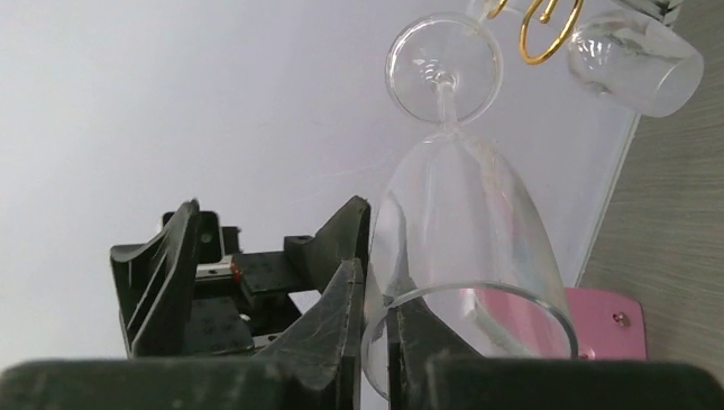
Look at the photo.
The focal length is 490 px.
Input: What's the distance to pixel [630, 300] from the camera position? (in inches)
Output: 21 inches
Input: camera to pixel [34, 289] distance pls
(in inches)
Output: 24 inches
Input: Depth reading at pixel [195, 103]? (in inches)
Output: 26 inches
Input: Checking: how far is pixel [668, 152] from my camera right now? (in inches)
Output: 23 inches
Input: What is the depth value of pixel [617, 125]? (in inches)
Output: 28 inches
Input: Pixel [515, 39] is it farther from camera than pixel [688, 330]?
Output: yes
